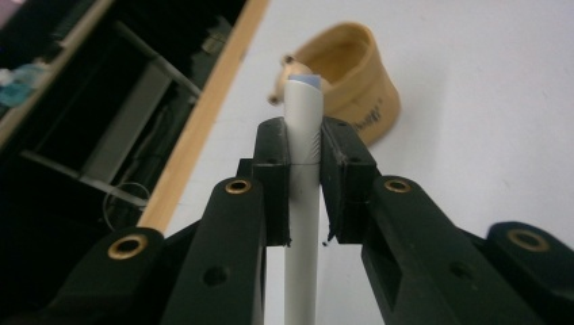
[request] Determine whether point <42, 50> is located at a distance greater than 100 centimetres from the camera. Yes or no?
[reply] yes
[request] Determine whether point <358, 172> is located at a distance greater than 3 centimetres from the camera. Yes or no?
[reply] yes
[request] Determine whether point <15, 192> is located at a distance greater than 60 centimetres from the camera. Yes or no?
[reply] yes
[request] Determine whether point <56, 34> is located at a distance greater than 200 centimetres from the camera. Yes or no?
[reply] no
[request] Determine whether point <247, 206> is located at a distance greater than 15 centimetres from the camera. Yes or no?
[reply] no
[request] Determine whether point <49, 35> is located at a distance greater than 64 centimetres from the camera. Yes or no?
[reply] yes
